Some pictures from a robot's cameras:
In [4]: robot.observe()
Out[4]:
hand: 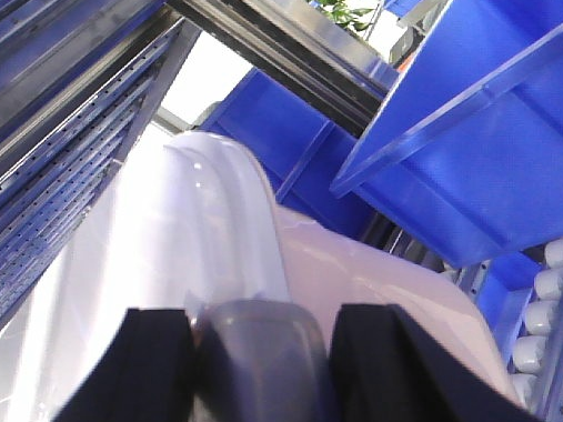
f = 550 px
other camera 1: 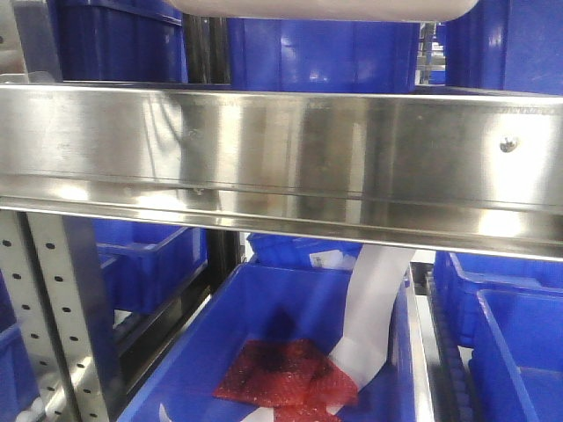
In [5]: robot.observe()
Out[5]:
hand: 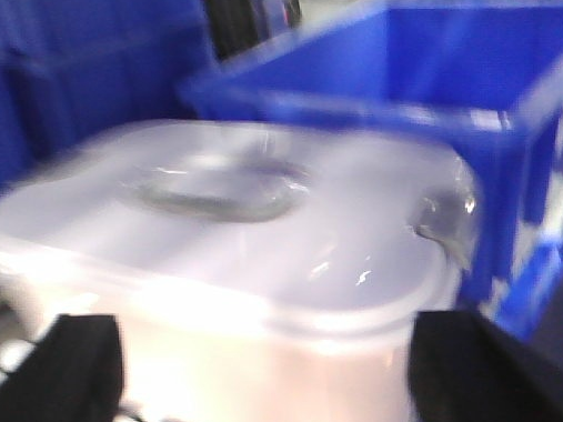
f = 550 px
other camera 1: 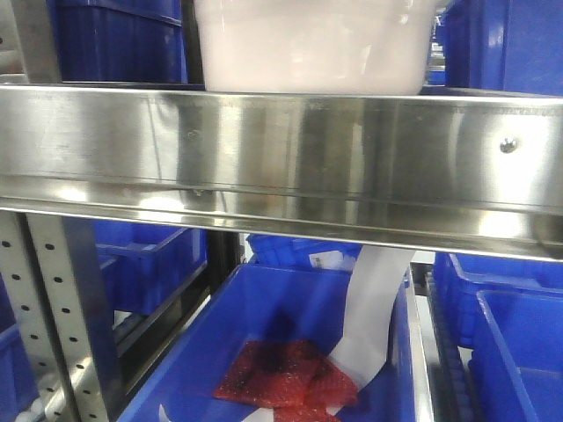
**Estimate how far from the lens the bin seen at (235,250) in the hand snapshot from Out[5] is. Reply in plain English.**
30 cm or so.

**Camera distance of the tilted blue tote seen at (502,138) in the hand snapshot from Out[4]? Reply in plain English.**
46 cm or so.

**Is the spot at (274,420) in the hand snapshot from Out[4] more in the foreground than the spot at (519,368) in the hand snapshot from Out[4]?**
yep

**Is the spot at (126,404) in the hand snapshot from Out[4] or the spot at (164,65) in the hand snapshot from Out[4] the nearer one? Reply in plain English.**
The spot at (126,404) in the hand snapshot from Out[4] is closest.

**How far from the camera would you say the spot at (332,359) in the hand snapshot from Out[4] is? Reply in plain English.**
Approximately 10 cm.

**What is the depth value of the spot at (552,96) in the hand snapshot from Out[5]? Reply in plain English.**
Roughly 42 cm from the viewpoint.

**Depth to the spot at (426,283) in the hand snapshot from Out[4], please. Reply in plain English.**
Looks like 19 cm.

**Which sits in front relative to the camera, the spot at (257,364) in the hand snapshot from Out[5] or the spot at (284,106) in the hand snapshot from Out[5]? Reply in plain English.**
Looks like the spot at (257,364) in the hand snapshot from Out[5].

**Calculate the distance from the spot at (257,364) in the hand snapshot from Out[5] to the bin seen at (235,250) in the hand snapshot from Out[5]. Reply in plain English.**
Just about 6 cm.

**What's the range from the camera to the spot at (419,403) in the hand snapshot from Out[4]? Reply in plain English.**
That's 8 cm.

